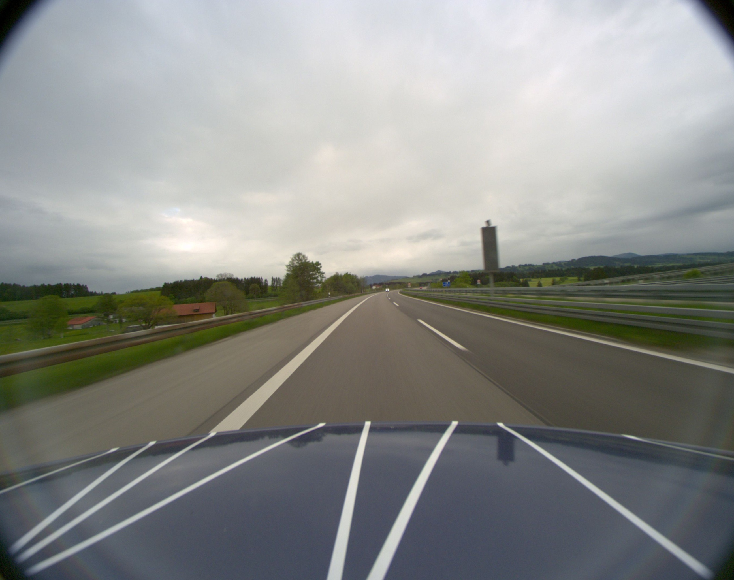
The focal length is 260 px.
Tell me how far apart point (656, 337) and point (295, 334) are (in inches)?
417

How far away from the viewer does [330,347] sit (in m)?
7.60

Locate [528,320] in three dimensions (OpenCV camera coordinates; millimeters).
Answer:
(6727, 1139, 10836)

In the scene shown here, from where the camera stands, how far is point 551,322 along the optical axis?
9.65 m

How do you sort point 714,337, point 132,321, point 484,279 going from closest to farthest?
point 714,337
point 484,279
point 132,321

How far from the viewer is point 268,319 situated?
13244mm

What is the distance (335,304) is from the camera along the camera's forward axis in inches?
1176

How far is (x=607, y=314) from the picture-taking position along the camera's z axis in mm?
8502

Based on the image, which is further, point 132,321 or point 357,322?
point 132,321

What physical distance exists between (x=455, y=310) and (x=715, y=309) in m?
12.0

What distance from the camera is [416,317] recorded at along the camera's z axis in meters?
15.3

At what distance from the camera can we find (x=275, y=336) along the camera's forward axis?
982 cm

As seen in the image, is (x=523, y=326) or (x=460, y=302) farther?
(x=460, y=302)

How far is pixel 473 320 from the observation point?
13.1 meters

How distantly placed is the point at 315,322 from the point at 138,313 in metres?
88.5

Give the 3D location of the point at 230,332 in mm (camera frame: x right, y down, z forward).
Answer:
(-5269, 1519, 9880)

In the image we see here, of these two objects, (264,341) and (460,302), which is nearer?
(264,341)

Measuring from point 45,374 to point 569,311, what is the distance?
563 inches

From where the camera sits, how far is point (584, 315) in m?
8.34

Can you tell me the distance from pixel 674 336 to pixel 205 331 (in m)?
12.3

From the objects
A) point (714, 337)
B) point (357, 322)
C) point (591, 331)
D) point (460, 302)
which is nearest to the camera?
point (714, 337)

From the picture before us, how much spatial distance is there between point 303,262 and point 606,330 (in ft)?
127

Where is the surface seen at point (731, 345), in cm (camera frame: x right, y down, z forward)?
(696, 102, 493)
